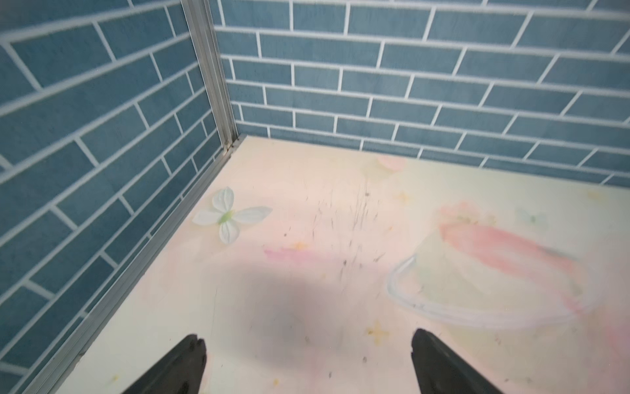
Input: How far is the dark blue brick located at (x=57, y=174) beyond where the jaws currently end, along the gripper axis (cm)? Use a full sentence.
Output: The gripper's remaining advance to be level with the dark blue brick located at (x=57, y=174) is 16.3 centimeters.
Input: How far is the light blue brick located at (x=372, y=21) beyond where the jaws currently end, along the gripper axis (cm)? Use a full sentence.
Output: The gripper's remaining advance to be level with the light blue brick located at (x=372, y=21) is 35.7 centimeters.
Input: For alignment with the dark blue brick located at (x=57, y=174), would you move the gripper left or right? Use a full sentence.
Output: The side of the gripper that the dark blue brick located at (x=57, y=174) is on is the left.
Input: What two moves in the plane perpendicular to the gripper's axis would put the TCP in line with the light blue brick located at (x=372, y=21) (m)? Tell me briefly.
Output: Go 0.099 meters to the right and 0.177 meters up.
